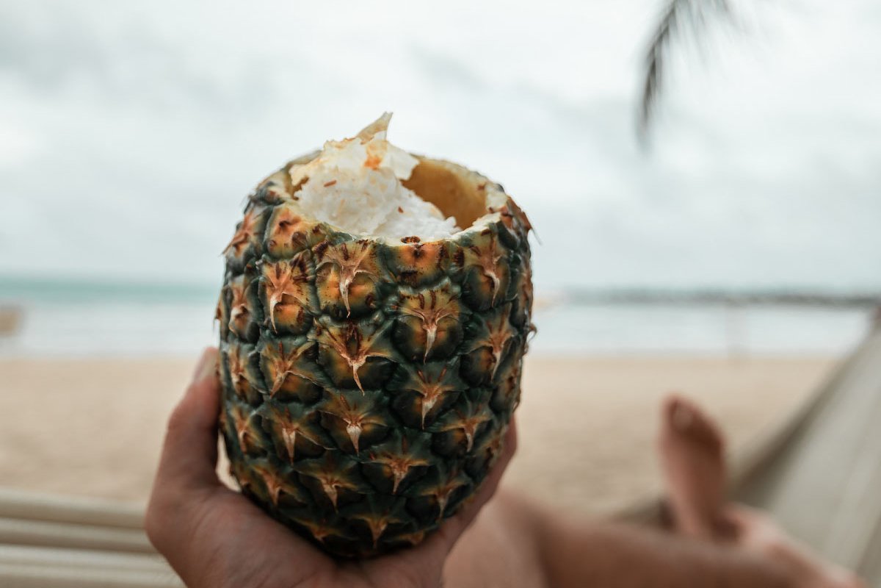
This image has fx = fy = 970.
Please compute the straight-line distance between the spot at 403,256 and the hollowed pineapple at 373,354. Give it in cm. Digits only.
3.6
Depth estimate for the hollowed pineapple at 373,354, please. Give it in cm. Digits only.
33.6
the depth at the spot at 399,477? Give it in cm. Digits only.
35.1
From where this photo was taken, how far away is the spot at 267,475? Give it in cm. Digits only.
36.6
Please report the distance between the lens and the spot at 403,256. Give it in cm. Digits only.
33.7
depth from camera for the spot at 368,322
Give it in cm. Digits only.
33.6
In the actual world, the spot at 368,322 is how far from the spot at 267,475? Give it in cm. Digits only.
7.7
